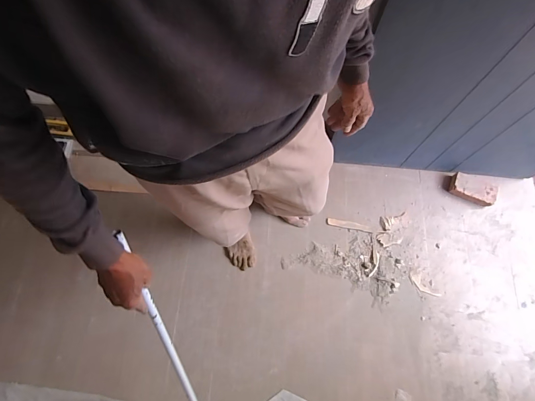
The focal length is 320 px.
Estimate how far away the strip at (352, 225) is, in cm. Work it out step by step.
Edge pixels: (326, 222), (371, 229)
Real size ~ 18.0 cm
Size in pixels = sqrt((371 - 326)**2 + (229 - 222)**2) = 46 px
Distance = focal length * real size / size in pixels = 320 * 18.0 / 46 = 125.2 cm
